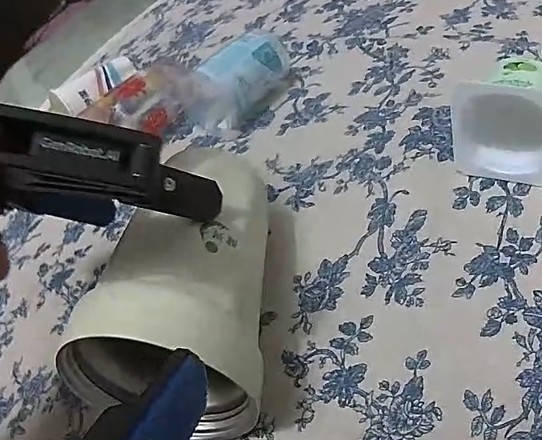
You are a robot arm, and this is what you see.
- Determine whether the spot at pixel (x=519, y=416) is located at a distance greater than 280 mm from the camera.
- No
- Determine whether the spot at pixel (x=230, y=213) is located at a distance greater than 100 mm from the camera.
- Yes
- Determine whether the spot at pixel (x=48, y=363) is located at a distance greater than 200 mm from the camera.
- Yes
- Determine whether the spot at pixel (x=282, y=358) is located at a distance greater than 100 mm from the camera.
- Yes
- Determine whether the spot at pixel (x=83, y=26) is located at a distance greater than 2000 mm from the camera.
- No
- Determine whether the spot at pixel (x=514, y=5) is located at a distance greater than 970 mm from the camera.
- No
